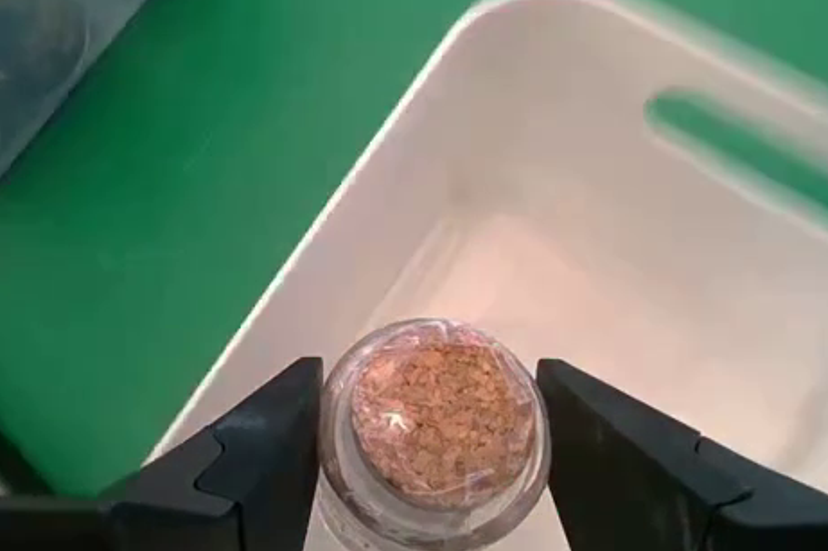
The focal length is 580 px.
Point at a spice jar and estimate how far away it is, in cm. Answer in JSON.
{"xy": [433, 413], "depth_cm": 8.8}
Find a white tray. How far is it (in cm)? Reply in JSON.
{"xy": [525, 218], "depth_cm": 19.1}
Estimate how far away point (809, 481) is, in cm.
17.0
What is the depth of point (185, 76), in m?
0.216
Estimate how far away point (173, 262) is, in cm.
20.7
